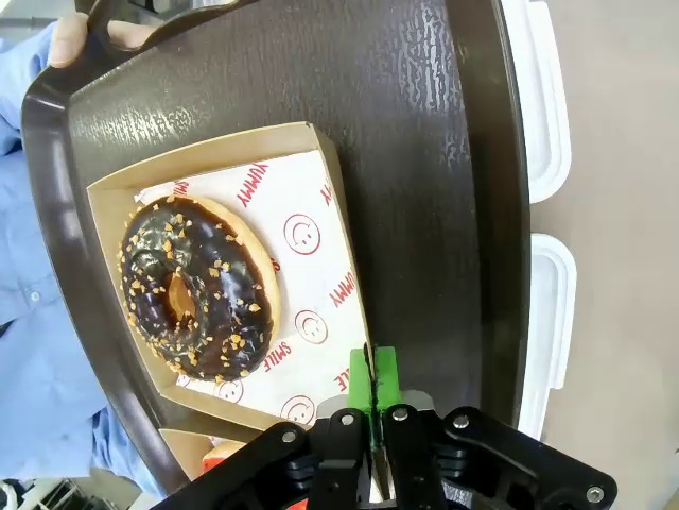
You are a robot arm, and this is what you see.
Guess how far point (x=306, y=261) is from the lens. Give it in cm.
15.0 cm

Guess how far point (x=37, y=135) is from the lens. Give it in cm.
19.4 cm

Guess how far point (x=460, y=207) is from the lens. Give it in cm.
14.2 cm

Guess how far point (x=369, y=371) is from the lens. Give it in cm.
13.2 cm

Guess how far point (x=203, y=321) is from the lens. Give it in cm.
15.3 cm

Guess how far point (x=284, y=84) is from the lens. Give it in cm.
14.7 cm

